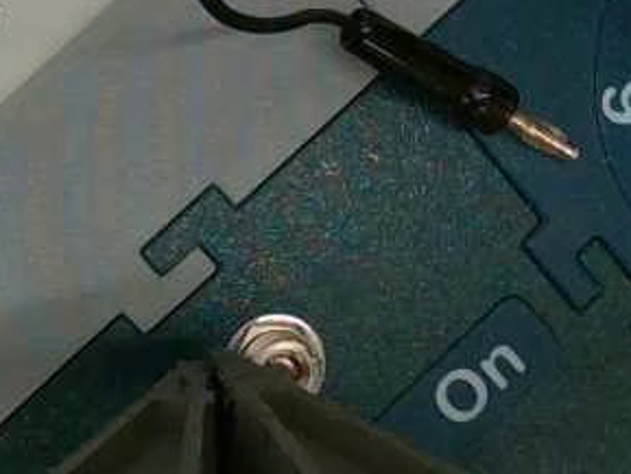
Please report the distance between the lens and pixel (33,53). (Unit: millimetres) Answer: From the lens, pixel (33,53) is about 141 mm away.
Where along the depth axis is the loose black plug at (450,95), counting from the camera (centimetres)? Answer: The camera sees the loose black plug at (450,95) at a depth of 15 cm.
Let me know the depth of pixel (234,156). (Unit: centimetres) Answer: Relative to the camera, pixel (234,156) sits at a depth of 15 cm.
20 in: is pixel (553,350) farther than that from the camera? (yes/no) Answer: No
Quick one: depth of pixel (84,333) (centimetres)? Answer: Pixel (84,333) has a depth from the camera of 15 cm.
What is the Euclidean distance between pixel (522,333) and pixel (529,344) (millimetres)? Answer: Pixel (522,333) and pixel (529,344) are 2 mm apart.
